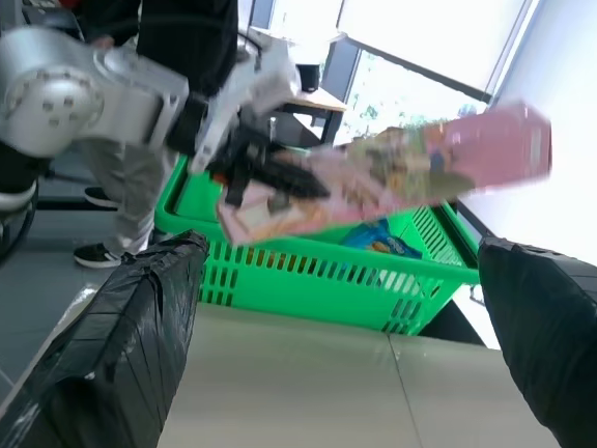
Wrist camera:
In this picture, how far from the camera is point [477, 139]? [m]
About 0.304 meters
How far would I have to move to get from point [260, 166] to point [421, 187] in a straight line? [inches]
About 5.0 inches
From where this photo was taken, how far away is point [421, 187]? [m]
About 0.319 meters
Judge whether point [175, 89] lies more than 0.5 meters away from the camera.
No
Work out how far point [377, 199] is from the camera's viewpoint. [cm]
About 32.7 centimeters
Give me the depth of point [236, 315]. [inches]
About 18.3 inches
